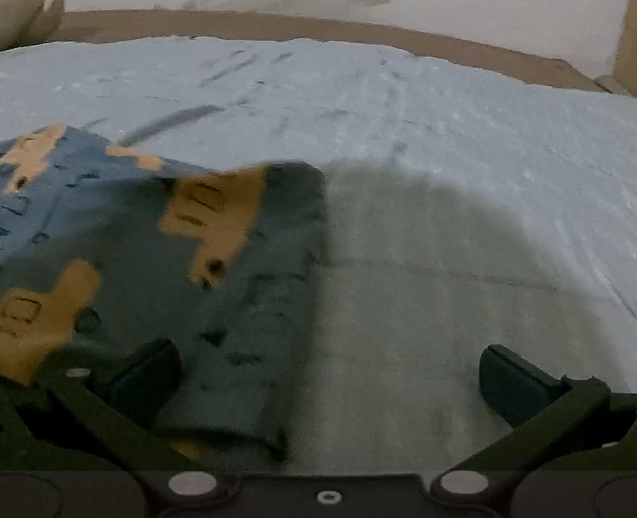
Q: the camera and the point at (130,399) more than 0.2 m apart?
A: No
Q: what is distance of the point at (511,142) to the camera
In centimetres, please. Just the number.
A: 36.6
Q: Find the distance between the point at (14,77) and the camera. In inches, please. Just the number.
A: 19.1
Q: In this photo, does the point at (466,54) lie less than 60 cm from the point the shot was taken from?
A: No
